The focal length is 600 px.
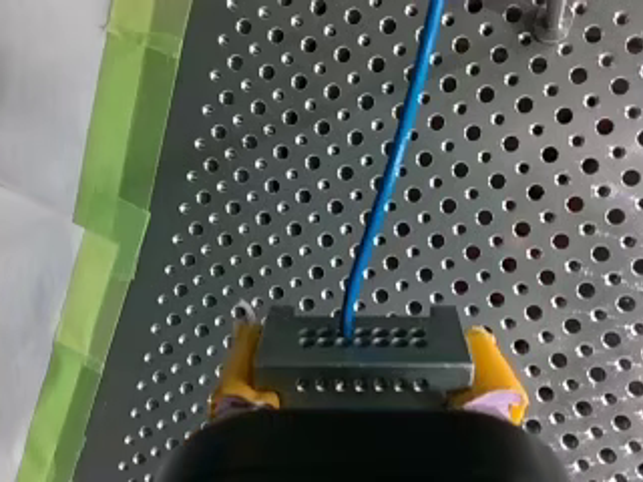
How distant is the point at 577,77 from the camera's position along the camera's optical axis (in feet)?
0.977

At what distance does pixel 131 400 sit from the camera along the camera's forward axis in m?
0.400

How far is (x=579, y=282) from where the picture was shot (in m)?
0.305

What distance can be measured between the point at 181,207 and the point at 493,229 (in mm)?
185

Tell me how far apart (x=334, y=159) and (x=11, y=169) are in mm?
221

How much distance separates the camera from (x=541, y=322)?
313mm

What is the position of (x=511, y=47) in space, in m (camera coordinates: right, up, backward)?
(0.096, 0.098, -0.304)

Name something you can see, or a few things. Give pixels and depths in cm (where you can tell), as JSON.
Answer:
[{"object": "cable", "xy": [392, 171]}, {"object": "matte metal perforated table", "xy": [629, 219], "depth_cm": 29.5}]

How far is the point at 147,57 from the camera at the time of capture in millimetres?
367

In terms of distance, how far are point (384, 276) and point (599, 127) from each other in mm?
134

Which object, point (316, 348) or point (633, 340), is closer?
point (316, 348)

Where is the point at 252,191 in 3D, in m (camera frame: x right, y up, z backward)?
(-0.040, 0.029, -0.357)

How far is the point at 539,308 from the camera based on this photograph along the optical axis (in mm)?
313

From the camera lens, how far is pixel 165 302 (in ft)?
1.260

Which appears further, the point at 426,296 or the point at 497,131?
the point at 426,296

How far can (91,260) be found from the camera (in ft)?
1.300

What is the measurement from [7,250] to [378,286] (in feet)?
0.845

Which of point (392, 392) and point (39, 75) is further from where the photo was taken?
point (39, 75)
